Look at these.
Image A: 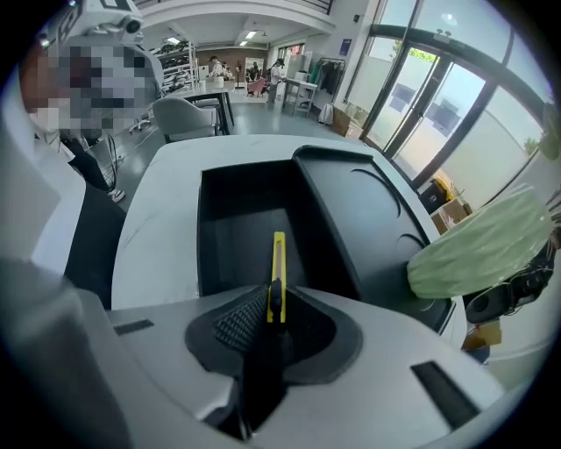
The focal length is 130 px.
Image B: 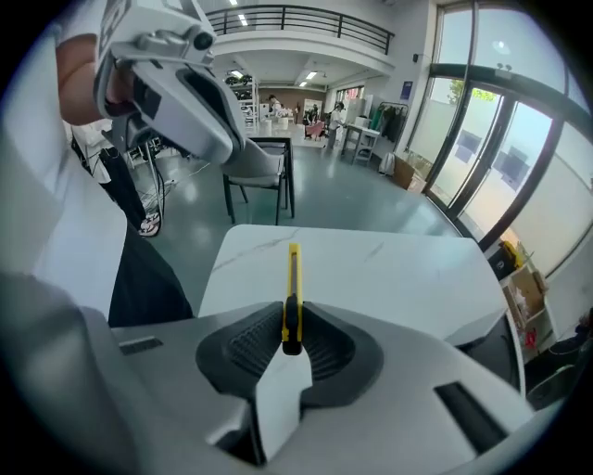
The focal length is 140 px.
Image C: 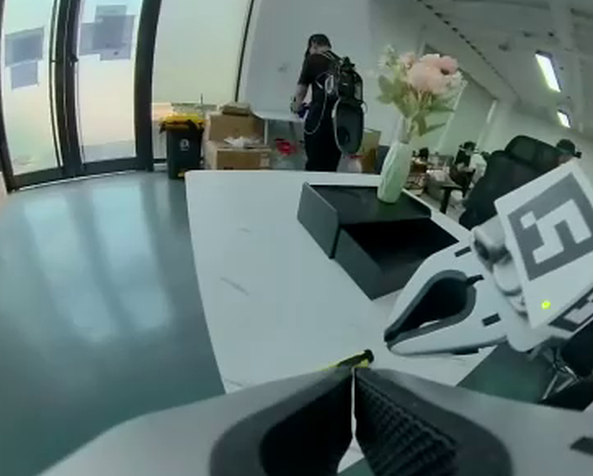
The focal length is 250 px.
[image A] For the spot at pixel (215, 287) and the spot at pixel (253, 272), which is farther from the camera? spot at pixel (253, 272)
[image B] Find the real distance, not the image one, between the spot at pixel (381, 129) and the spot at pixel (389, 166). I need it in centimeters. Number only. 97.2
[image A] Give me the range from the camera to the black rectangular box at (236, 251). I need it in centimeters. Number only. 14.7
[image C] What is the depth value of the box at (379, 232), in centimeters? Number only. 44.0
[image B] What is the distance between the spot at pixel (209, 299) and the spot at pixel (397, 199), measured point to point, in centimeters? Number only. 260.5
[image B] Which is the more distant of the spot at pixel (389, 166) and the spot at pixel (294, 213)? spot at pixel (389, 166)
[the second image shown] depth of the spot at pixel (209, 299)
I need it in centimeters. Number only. 14.5
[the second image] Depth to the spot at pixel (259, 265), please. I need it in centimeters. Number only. 18.4
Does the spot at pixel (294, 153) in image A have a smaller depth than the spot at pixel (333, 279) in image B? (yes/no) Yes
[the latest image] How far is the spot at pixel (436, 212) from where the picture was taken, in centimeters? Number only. 71.3
